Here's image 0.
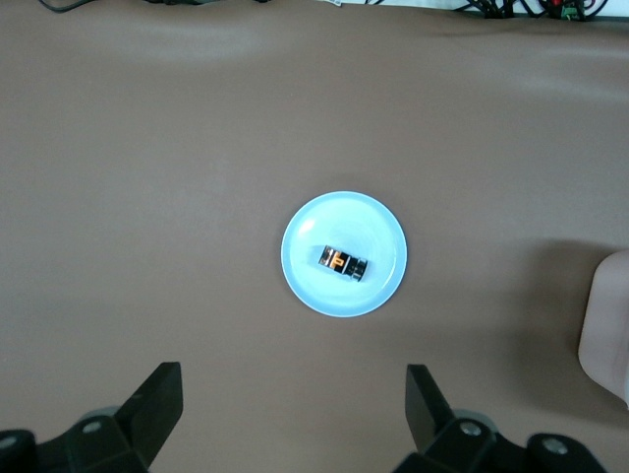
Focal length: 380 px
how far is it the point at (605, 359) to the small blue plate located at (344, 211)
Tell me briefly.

Straight line: 16 inches.

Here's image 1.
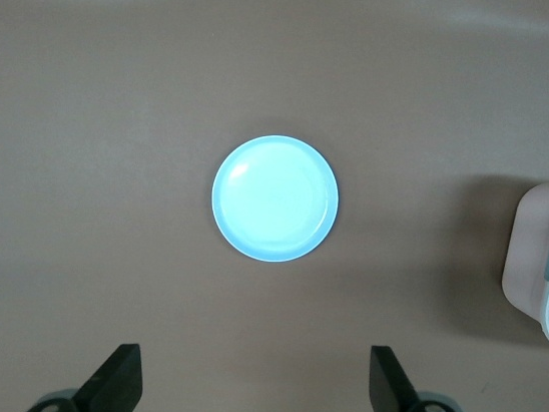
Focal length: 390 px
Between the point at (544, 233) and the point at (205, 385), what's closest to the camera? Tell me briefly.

The point at (544, 233) is in front.

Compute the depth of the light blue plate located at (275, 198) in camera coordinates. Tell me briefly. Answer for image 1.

Approximately 23 inches.

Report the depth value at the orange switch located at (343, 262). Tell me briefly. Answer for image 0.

It's roughly 21 inches from the lens.

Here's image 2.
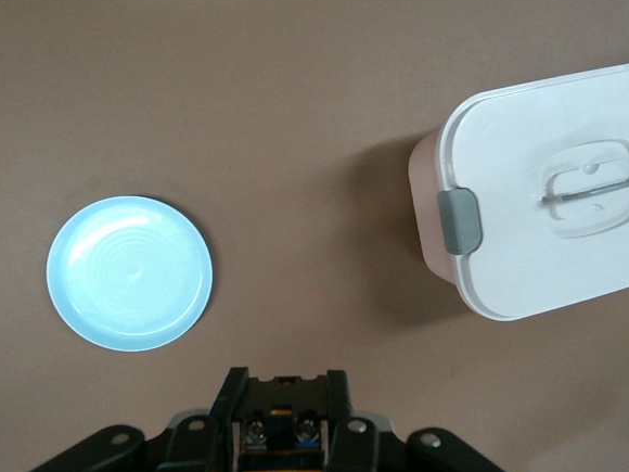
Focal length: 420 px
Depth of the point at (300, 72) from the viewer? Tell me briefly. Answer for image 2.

I'd say 21 inches.

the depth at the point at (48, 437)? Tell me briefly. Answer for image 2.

20 inches, roughly.

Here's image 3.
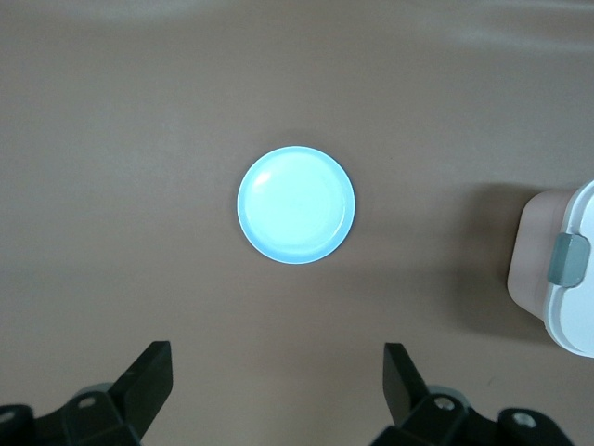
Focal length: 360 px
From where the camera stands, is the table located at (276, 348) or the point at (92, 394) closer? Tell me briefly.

Looks like the point at (92, 394).

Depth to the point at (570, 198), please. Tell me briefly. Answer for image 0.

The depth is 22 inches.

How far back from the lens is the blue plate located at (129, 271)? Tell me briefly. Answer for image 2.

Maybe 20 inches.

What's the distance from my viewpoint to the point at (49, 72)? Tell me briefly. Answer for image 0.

24 inches.

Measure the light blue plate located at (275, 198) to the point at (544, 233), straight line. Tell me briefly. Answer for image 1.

Roughly 14 inches.

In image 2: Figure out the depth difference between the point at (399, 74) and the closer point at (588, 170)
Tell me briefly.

Estimated 4 inches.

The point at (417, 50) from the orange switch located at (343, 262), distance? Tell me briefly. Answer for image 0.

Roughly 13 inches in a straight line.

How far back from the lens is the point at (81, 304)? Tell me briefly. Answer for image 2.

Somewhere near 19 inches.

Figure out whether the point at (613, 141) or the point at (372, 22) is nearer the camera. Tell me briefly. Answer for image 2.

The point at (613, 141) is closer to the camera.

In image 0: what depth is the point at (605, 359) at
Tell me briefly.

The depth is 19 inches.

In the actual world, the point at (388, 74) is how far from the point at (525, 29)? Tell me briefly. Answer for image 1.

They're about 8 inches apart.

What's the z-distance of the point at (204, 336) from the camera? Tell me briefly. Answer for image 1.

Depth: 24 inches.

